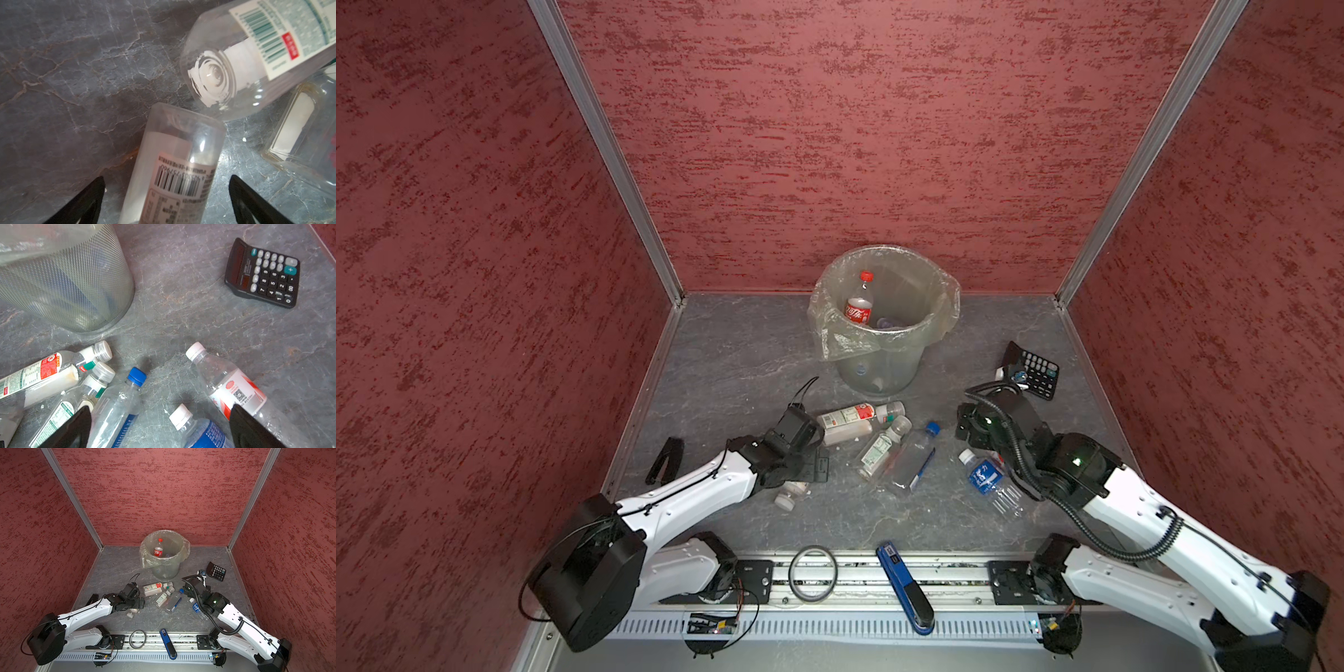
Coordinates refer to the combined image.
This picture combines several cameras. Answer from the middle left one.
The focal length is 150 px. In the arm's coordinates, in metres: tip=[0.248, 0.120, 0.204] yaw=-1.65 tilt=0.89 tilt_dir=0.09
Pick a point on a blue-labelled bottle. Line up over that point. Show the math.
Blue-labelled bottle: at (203, 443)
Going straight down, the gripper lands at: (179, 402)
Gap right in the picture ≈ 0.033 m
Gap up in the picture ≈ -0.042 m
Picture right, in the arm's axes = (cos(yaw), sin(yaw)) = (cos(-1.65), sin(-1.65)) = (-0.079, -0.997)
Picture up, in the arm's axes = (-sin(yaw), cos(yaw)) = (0.997, -0.079)
Move = gap right × picture right + gap up × picture up = 0.033 × (-0.079, -0.997) + (-0.042) × (0.997, -0.079) = (-0.044, -0.030) m
New position = tip + move = (0.248, 0.120) + (-0.044, -0.030) = (0.204, 0.090) m
Length of the move = √((-0.044)² + (-0.030)²) = 0.053 m
Lined up before moving (within 0.02 m)? 0.053 ≥ 0.02, so no
